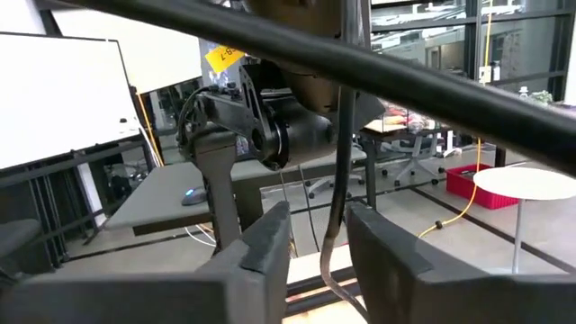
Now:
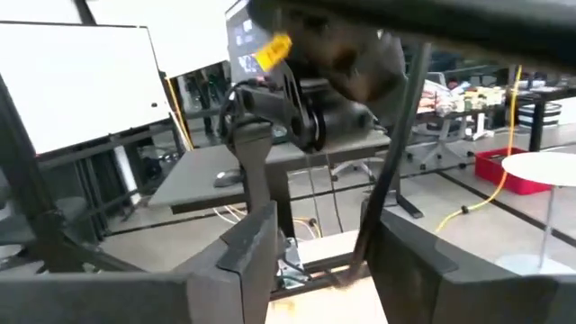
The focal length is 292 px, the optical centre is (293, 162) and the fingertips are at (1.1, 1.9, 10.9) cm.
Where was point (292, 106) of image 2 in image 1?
[252, 116]
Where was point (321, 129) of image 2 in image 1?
[284, 141]
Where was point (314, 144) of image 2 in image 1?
[276, 157]
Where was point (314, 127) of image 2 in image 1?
[276, 139]
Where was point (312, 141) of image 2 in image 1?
[274, 154]
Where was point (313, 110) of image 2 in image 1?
[275, 121]
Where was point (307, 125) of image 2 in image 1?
[268, 137]
